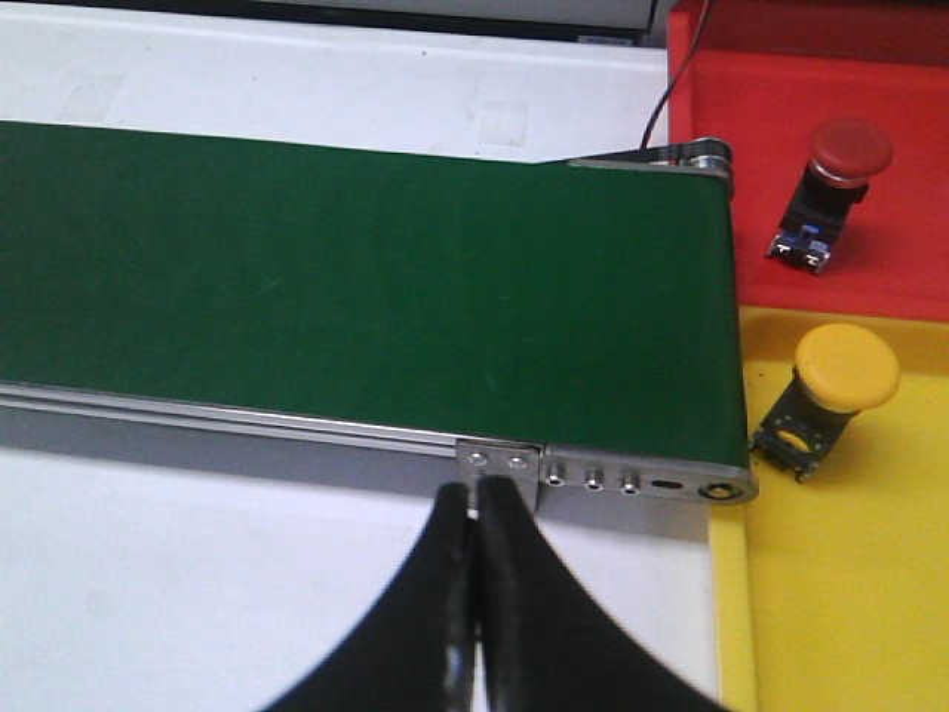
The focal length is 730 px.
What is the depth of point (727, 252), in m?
0.327
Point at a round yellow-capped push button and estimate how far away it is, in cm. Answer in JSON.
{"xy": [848, 370], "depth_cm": 28.4}
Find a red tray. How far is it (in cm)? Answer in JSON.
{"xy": [752, 97], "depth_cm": 48.3}
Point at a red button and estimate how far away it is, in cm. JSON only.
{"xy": [851, 149], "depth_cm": 34.7}
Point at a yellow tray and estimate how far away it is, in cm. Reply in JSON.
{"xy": [832, 567], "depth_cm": 31.8}
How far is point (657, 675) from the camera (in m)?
0.066
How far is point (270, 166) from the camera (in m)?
0.360
